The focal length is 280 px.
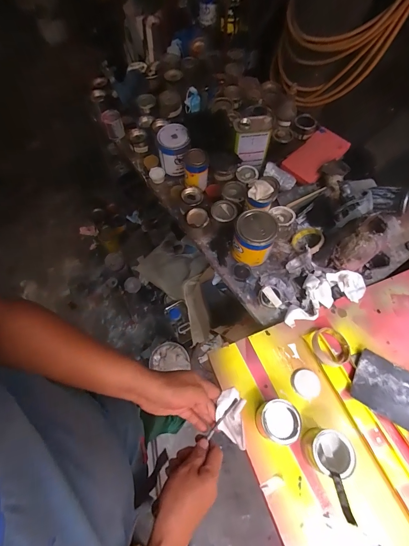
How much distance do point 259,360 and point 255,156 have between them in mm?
576

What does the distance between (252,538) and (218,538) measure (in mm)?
124

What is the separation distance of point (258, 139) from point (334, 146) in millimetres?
303

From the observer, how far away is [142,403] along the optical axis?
0.432 m

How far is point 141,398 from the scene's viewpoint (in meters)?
0.429

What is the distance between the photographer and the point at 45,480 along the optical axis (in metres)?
0.249

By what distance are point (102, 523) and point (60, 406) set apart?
0.414ft

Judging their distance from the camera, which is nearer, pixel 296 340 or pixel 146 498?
pixel 146 498

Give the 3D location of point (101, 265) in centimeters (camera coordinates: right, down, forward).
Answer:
(-57.8, -4.6, 153.6)

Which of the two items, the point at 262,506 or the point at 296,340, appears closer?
the point at 296,340

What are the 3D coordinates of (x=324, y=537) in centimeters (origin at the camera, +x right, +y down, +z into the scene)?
(20.6, 45.6, 53.4)

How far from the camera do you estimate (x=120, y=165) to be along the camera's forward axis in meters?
1.495

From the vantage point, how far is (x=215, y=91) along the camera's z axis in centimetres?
83.2

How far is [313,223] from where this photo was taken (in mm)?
844

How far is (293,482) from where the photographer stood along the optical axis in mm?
571

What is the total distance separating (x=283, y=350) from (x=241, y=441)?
25.9 centimetres

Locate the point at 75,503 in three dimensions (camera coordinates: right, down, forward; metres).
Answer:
(-0.120, 0.210, 0.269)

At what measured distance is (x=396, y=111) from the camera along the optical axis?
1059 mm

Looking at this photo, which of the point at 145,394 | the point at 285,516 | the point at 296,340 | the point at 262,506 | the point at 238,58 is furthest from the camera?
the point at 262,506

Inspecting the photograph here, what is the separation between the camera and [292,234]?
0.818 meters

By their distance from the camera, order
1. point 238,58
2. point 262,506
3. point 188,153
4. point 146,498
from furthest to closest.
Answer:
point 262,506
point 238,58
point 188,153
point 146,498

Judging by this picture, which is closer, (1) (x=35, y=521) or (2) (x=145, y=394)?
(1) (x=35, y=521)

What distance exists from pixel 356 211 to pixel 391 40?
588 millimetres
